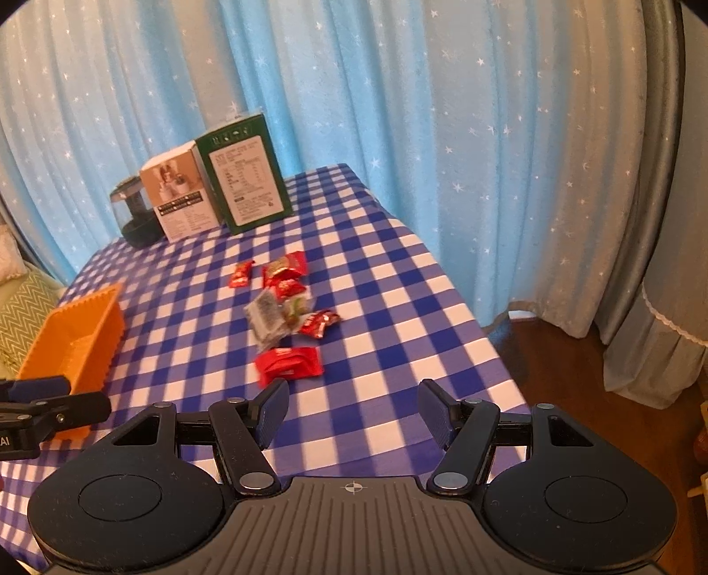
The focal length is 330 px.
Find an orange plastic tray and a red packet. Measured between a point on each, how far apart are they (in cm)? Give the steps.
Orange plastic tray: at (77, 340), depth ≈ 44.8 cm
Red packet: at (288, 364), depth ≈ 30.9 cm
Offset in the image plane ≈ 44.3 cm
Depth offset = 44.8 - 30.9 = 13.9 cm
Straight-line distance = √(offset in the image plane² + depth offset²) = √(44.3² + 13.9²) = 46.4 cm
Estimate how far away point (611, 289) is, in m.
0.952
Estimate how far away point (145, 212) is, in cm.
65.0
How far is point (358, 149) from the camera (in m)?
0.793
